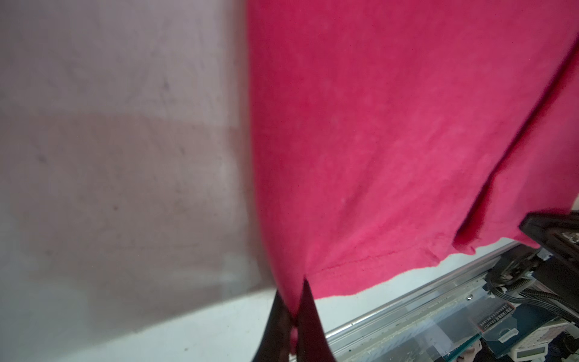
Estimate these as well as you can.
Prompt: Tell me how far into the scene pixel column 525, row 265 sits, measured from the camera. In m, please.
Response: roughly 0.253 m

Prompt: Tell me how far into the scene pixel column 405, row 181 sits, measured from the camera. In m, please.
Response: roughly 0.082 m

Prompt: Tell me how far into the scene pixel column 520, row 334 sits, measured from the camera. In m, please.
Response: roughly 0.526 m

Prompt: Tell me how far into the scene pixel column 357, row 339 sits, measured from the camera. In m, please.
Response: roughly 0.191 m

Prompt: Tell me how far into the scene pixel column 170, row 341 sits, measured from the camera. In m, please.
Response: roughly 0.090 m

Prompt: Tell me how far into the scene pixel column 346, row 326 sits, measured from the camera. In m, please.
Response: roughly 0.165 m

